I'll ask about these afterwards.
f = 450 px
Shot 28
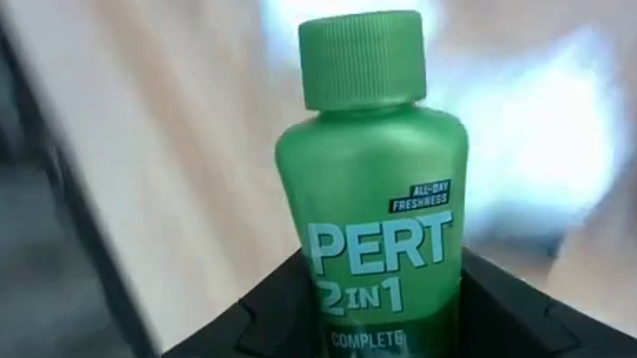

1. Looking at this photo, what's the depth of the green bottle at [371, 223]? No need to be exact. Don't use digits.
Seventy-four millimetres
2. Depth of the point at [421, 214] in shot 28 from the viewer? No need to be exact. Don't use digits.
Seventy-four millimetres
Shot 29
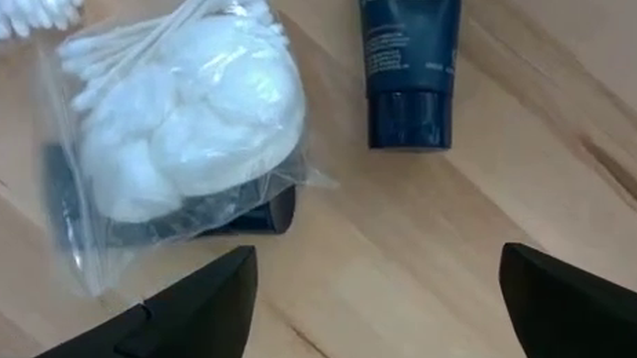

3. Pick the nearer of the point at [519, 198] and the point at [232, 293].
The point at [232, 293]
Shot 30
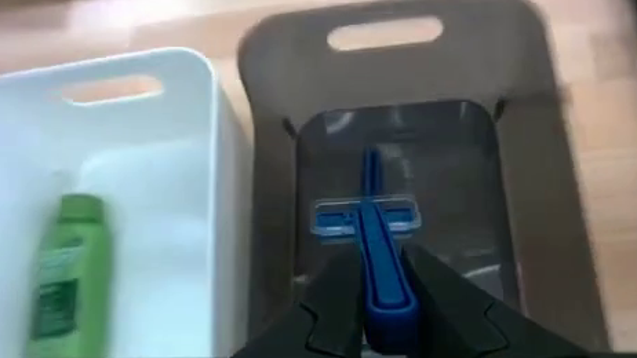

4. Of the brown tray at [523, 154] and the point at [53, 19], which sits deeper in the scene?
The point at [53, 19]
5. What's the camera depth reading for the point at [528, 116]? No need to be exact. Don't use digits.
Two hundred fifty-two millimetres
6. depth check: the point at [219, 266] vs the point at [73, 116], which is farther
The point at [73, 116]
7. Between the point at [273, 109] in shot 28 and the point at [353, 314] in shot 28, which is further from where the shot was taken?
The point at [273, 109] in shot 28
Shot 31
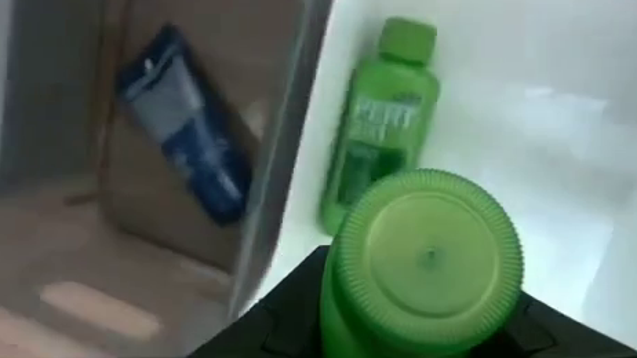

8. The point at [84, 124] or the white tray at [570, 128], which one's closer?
The white tray at [570, 128]
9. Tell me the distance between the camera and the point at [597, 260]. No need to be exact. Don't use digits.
One hundred eighty-nine millimetres
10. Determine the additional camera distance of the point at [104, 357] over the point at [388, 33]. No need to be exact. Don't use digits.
One hundred two millimetres
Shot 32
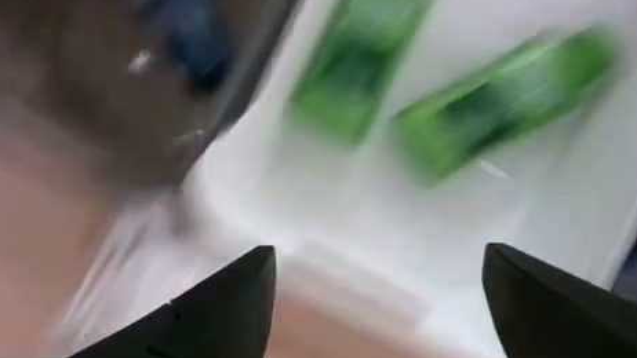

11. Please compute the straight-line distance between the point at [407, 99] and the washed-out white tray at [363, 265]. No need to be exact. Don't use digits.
Eighty-five millimetres
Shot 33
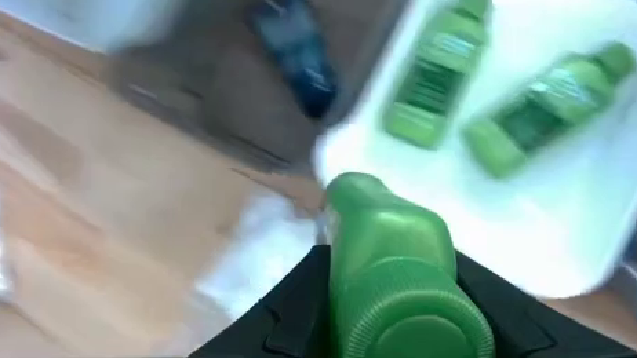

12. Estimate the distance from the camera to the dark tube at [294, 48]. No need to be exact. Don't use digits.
Two hundred ninety-seven millimetres
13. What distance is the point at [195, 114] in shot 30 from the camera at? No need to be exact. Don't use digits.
Two hundred sixty-nine millimetres
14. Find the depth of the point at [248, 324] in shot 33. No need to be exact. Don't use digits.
Sixty-nine millimetres
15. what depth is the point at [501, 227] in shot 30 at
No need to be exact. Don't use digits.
Two hundred thirty-eight millimetres
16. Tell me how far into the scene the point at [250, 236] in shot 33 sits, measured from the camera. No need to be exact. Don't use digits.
Two hundred ninety-three millimetres
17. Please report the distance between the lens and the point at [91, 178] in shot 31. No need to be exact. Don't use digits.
Two hundred sixty-six millimetres
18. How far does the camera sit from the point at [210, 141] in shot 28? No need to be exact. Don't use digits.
Two hundred seventy-three millimetres
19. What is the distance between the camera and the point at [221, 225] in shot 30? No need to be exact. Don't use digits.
One hundred ninety-one millimetres
